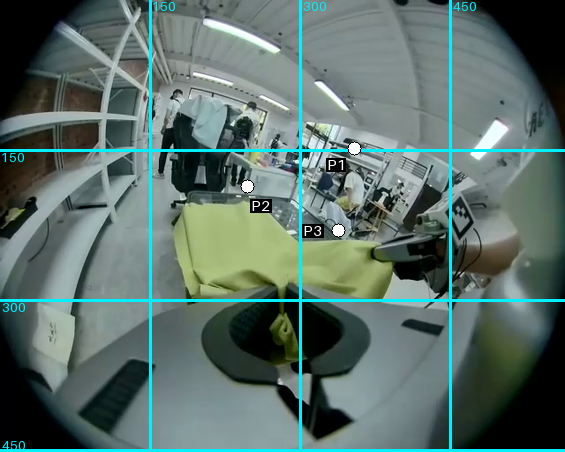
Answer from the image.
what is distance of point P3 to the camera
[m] 1.40 meters
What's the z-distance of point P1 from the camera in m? 3.38 meters
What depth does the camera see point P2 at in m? 1.01 meters
